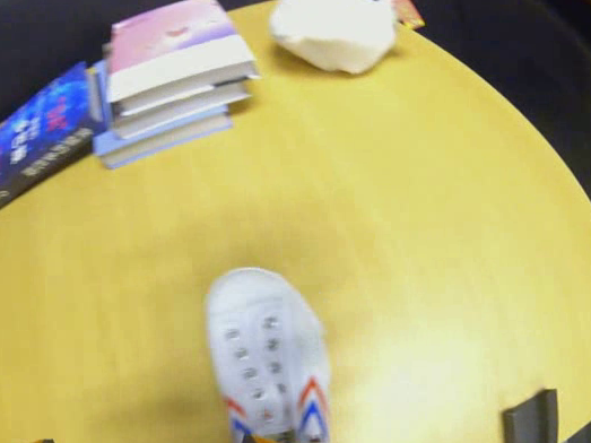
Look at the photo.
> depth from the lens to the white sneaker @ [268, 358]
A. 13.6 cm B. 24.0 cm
B.
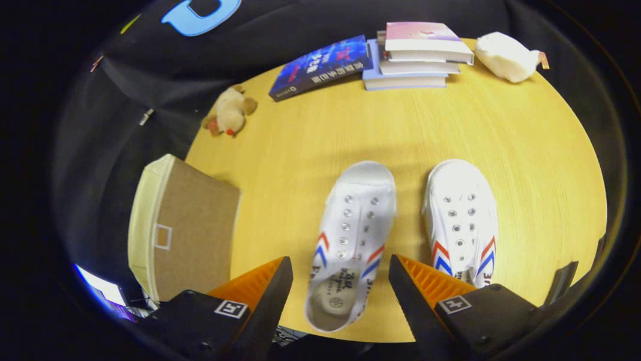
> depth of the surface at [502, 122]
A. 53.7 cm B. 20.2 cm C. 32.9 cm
B.
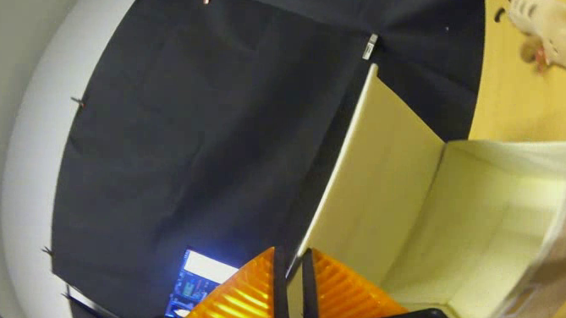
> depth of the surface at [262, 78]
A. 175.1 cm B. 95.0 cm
B.
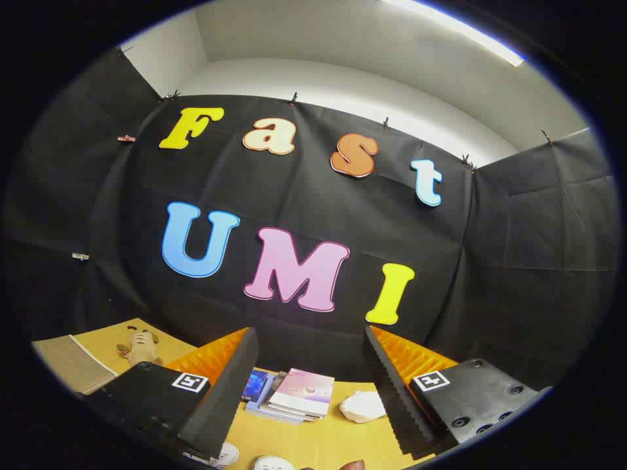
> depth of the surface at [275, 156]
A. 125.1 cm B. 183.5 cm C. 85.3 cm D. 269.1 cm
C.
